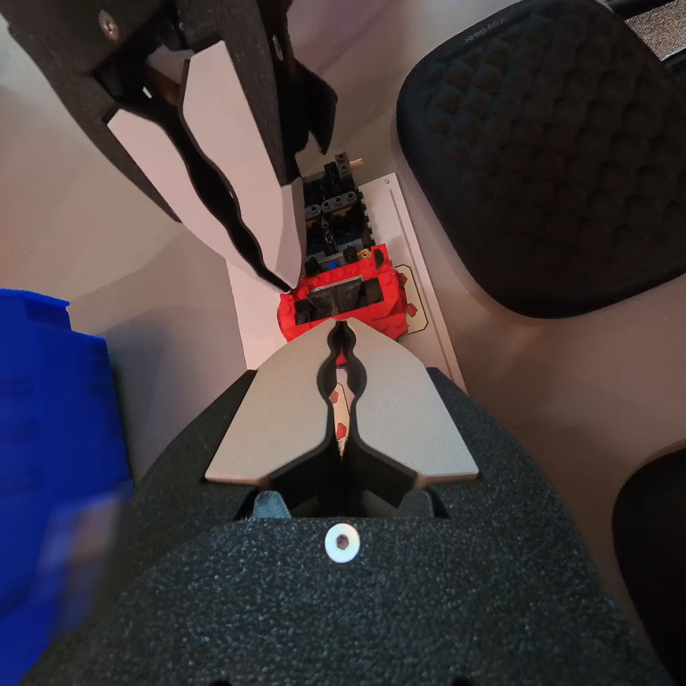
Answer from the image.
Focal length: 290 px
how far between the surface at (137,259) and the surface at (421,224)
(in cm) 21.6 centimetres
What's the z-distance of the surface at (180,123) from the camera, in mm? 111 millimetres
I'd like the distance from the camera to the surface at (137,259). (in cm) 22.7 centimetres
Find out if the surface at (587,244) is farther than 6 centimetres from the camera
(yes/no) yes
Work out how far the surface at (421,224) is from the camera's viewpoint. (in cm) 18.3 centimetres
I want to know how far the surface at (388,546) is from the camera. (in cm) 4.9 centimetres
